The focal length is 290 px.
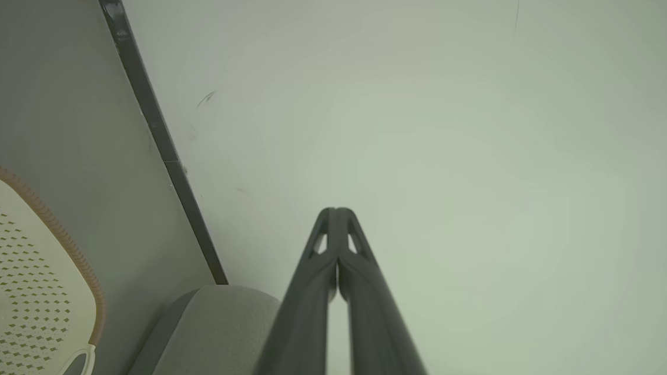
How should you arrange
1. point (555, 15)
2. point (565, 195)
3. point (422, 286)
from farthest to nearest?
point (422, 286) → point (565, 195) → point (555, 15)

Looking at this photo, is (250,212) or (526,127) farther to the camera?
(250,212)

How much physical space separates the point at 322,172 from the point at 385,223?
0.484 ft

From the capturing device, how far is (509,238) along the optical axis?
0.484 m

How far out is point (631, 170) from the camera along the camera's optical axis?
40.2cm

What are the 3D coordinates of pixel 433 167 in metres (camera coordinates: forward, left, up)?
(0.458, -0.163, 0.032)

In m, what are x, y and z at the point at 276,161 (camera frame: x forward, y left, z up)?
(0.506, 0.100, 0.045)

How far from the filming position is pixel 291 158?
497mm

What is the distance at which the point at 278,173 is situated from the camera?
51.7 cm

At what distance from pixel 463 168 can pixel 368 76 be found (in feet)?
0.684

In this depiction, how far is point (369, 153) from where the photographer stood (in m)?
0.467

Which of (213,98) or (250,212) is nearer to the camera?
(213,98)

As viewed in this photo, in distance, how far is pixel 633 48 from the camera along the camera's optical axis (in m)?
0.346

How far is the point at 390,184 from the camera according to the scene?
1.581 feet

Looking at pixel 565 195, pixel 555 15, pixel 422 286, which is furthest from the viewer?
pixel 422 286

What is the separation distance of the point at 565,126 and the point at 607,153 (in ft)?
0.267

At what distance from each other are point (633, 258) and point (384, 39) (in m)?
0.597

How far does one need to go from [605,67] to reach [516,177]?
0.604 feet

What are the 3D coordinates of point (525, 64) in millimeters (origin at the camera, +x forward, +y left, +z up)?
(377, -263, 169)

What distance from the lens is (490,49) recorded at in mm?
379

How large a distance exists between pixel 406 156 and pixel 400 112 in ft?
0.231

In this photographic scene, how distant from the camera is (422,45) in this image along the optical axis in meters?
0.392
